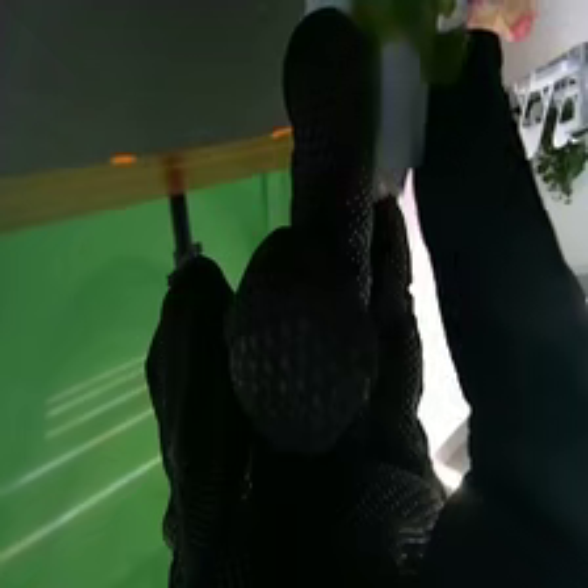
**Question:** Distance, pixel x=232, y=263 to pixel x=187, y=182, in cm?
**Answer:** approx. 93.6 centimeters

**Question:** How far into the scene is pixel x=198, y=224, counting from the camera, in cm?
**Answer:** approx. 117.5 centimeters

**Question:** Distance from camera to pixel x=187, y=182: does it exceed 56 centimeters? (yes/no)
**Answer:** no

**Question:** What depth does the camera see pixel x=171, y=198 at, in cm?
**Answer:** approx. 38.1 centimeters

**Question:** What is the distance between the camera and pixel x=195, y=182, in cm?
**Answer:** approx. 36.0 centimeters

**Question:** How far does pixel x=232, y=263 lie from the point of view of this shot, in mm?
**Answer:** approx. 1276 millimeters

